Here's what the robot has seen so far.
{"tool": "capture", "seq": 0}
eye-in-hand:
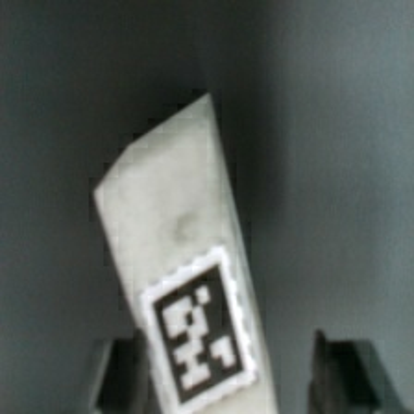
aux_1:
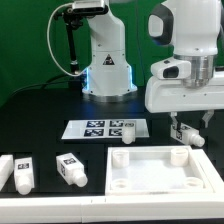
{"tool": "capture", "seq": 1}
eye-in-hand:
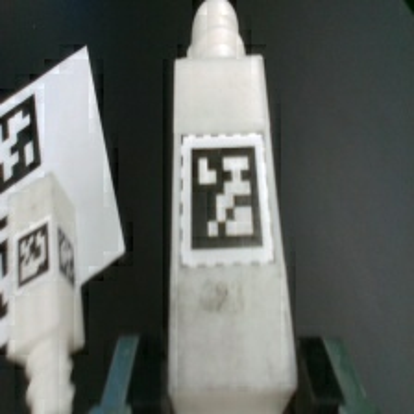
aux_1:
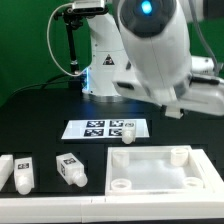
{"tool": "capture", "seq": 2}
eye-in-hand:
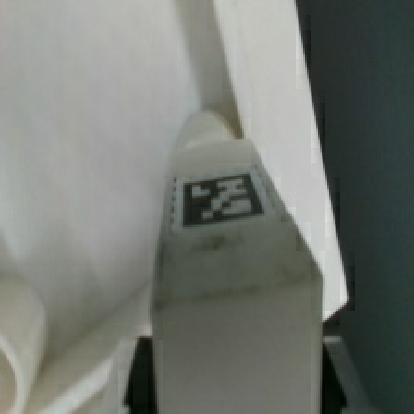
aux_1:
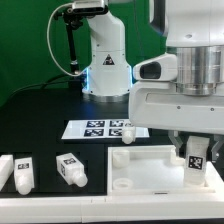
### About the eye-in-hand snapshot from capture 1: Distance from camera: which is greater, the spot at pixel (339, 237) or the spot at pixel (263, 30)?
Of the pair the spot at pixel (339, 237) and the spot at pixel (263, 30), the one farther out is the spot at pixel (263, 30).

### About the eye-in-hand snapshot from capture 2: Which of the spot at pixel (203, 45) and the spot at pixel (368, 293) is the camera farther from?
Between the spot at pixel (368, 293) and the spot at pixel (203, 45), the one that lies farther from the camera is the spot at pixel (368, 293).

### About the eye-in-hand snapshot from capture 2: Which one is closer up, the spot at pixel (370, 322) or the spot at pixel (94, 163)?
Of the spot at pixel (370, 322) and the spot at pixel (94, 163), the camera is closer to the spot at pixel (94, 163).

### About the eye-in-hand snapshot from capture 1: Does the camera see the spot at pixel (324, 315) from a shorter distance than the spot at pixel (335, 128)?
Yep

